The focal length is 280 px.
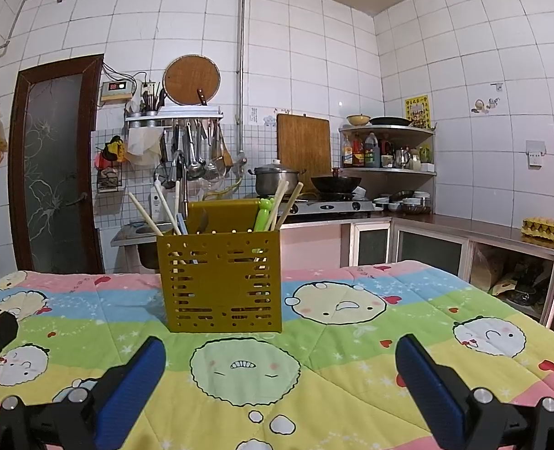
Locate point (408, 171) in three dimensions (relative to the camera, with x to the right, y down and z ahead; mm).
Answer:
(923, -394, 1810)

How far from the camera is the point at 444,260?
1.28m

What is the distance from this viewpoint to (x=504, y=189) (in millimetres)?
1354

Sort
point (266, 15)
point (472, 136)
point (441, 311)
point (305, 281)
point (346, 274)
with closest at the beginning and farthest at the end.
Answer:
point (441, 311), point (305, 281), point (346, 274), point (472, 136), point (266, 15)

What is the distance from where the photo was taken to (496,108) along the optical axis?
4.275 feet

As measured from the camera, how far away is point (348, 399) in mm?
200

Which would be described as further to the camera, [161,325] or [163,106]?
[163,106]

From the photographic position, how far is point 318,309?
37.9 cm

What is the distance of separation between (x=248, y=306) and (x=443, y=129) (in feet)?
6.77

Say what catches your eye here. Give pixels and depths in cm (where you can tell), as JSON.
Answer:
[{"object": "egg tray", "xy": [547, 229]}, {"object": "chopsticks", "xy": [151, 223]}, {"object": "colourful cartoon quilt", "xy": [323, 365], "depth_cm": 25.3}]

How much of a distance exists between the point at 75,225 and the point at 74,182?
26.5 cm

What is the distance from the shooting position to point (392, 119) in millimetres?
1853

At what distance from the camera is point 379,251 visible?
1.61 m

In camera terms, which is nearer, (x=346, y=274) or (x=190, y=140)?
(x=346, y=274)

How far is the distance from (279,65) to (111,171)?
4.382ft

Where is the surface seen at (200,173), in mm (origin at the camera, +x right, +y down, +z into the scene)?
(-441, -303, 1581)

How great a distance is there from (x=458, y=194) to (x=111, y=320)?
6.796 feet

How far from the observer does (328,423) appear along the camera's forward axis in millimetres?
175
